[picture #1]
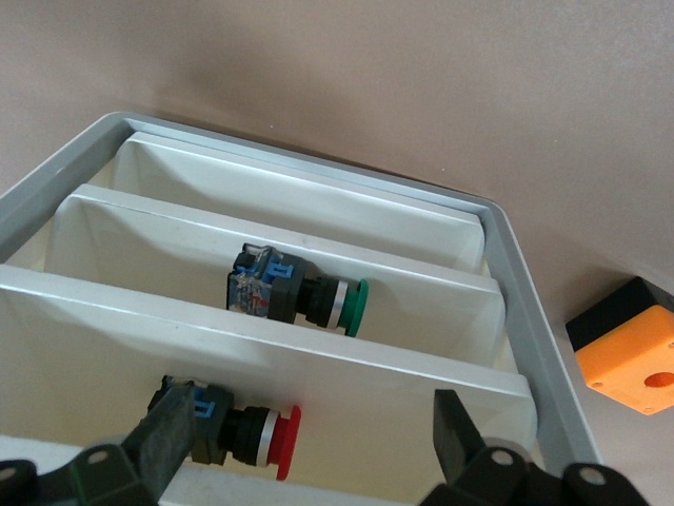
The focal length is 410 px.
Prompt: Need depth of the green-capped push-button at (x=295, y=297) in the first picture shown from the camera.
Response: Around 22.6cm.

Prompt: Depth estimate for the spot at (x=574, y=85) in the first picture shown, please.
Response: Around 24.4cm.

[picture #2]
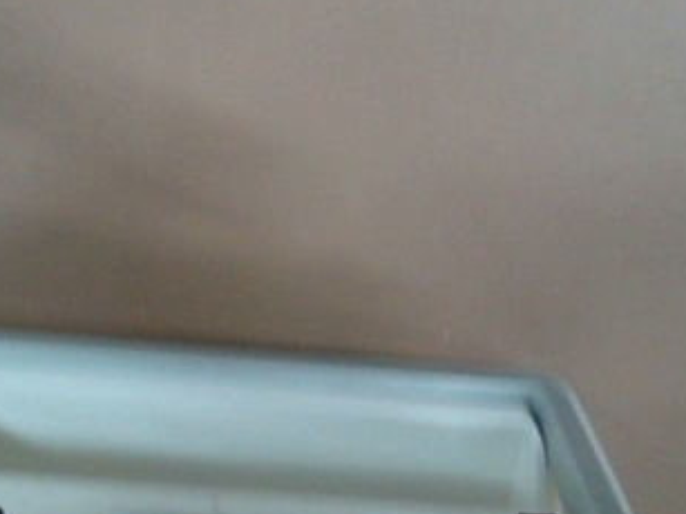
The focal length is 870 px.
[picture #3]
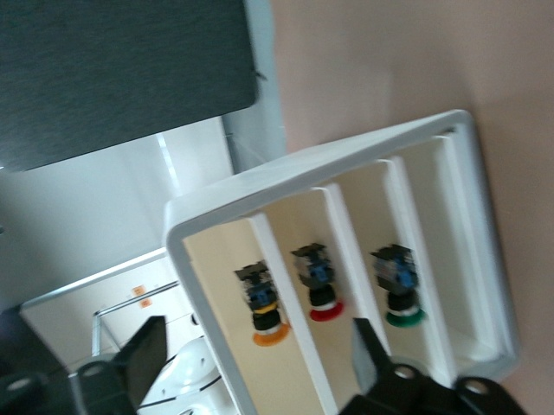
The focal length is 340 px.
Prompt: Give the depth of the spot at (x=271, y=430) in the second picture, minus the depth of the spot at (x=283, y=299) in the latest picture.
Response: 7.9cm.

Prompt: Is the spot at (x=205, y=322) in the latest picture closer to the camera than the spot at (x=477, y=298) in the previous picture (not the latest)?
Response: Yes.

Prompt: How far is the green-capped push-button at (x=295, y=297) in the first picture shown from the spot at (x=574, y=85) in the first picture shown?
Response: Around 20.9cm.

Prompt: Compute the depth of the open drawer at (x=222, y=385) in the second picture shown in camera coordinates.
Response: Around 34.4cm.

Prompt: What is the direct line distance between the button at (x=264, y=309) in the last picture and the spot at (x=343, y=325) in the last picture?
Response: Around 10.2cm.

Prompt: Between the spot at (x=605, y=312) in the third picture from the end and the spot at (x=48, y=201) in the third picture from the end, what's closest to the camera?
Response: The spot at (x=48, y=201) in the third picture from the end.

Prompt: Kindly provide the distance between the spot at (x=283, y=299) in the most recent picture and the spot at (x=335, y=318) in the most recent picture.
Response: Around 12.1cm.

